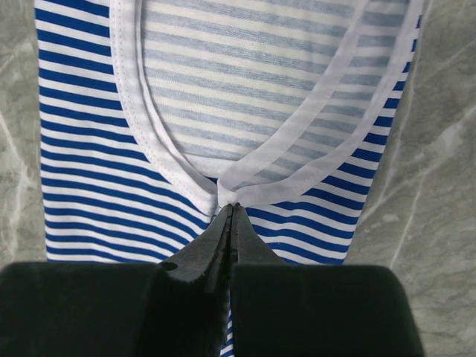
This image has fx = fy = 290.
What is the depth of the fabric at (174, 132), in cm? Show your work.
True size ~ 20.2 cm
Endpoints: (41, 132), (388, 132)
Apparent size = 388 - 41 = 347 px
Depth = focal length * true size / apparent size = 290 * 20.2 / 347 = 16.9 cm
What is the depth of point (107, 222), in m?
0.19
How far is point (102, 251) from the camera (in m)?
0.20
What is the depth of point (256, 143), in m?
0.17
